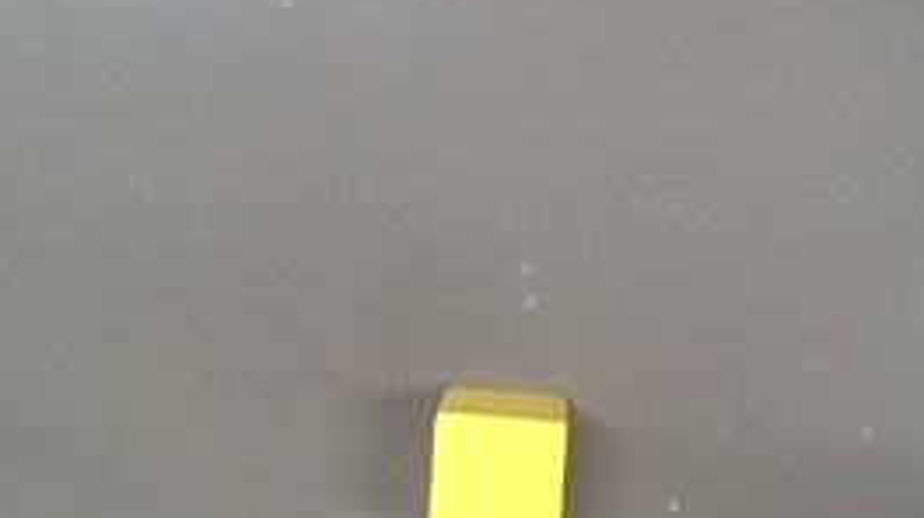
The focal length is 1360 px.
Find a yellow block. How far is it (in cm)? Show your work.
Position in the image: (498, 470)
Edge pixels: (432, 465), (568, 476)
Apparent size = sqrt((568 - 432)^2 + (476 - 465)^2) = 136 px
True size ≈ 5.1 cm
Depth = focal length * true size / apparent size = 1360 * 5.1 / 136 = 51.0 cm
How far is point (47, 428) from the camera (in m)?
0.564
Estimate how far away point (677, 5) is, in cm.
54.4
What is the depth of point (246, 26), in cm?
55.1
